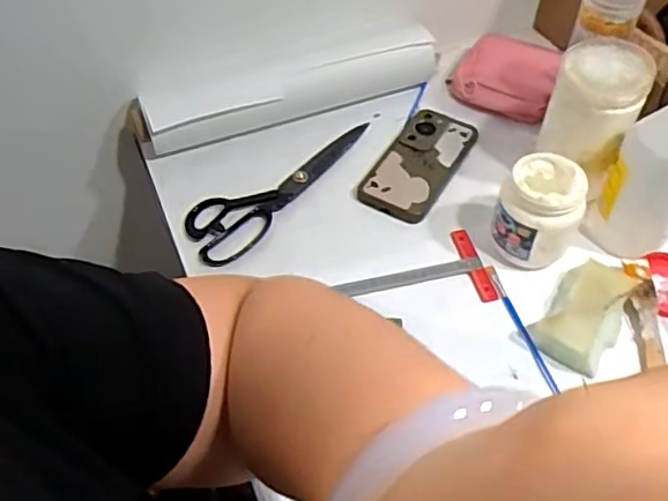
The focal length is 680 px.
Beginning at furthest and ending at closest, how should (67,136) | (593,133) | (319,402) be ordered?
(67,136), (593,133), (319,402)

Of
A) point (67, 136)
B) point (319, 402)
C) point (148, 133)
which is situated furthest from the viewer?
point (67, 136)

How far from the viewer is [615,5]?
65.8cm

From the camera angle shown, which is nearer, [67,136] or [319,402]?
[319,402]

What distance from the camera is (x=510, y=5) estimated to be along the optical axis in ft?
2.977

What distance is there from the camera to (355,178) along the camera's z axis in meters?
0.745

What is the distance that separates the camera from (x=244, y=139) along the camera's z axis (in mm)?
796

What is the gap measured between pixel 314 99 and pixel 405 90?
0.126m

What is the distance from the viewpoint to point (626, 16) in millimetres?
657

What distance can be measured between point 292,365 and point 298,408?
2.1 cm

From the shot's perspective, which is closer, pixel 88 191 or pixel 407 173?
pixel 407 173

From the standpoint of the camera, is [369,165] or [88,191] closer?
[369,165]

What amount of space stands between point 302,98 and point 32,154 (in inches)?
14.37

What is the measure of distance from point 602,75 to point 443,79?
26.7 cm

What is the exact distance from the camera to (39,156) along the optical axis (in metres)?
0.873

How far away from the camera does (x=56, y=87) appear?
2.634ft

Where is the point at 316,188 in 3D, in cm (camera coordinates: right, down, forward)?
(-1.9, -6.7, 73.3)

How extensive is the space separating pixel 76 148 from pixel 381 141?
38.7 centimetres

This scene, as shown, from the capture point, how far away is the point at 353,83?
81.5cm

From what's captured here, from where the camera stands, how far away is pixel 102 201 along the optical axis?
0.901 m

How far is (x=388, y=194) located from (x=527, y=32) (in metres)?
0.394

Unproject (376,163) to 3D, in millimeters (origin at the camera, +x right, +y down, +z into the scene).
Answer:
(47, -98, 758)

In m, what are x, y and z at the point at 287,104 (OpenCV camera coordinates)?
(-0.054, -0.167, 0.775)
